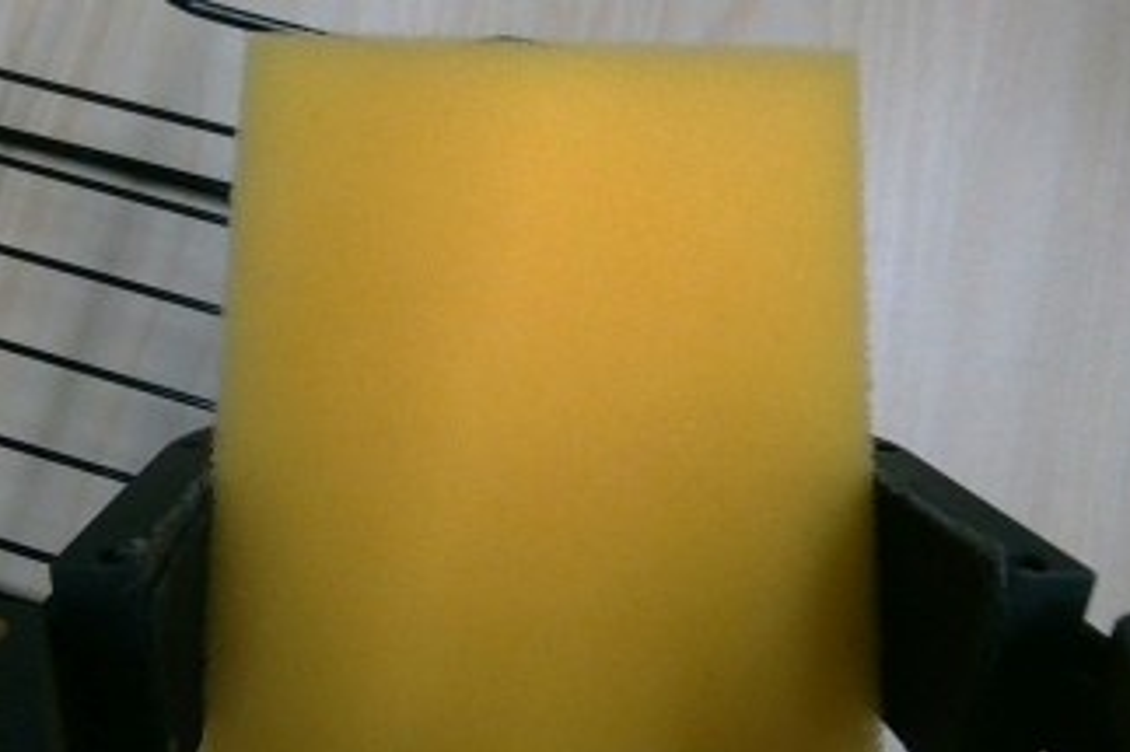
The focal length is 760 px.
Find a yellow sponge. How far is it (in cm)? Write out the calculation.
Position in the image: (544, 641)
Edges: (218, 438), (865, 438)
Size in pixels = 865 - 218 = 647 px
Physical size ≈ 6.6 cm
Distance = focal length × physical size / size in pixels = 760 × 6.6 / 647 = 7.8 cm
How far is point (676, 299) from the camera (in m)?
0.074
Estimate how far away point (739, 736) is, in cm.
7.4
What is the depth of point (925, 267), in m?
0.180
